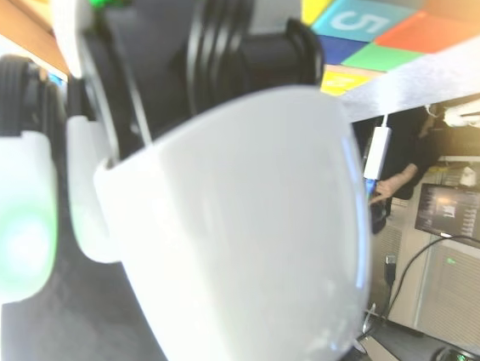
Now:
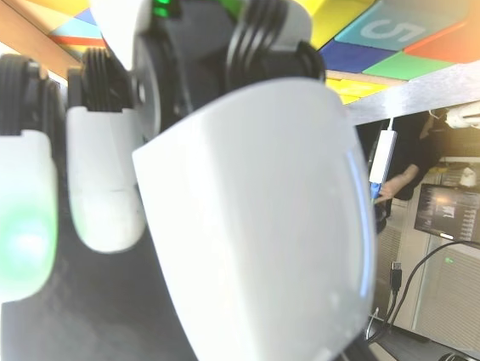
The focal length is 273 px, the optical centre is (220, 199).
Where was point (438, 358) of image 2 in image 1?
[432, 352]
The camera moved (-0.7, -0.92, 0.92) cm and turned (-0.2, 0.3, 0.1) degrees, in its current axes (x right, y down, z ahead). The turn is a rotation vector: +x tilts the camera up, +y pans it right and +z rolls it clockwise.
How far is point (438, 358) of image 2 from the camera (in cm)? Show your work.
Match in image 1: (432, 352)
Lens distortion: too large to triangulate
Depth ≈ 42.3 cm
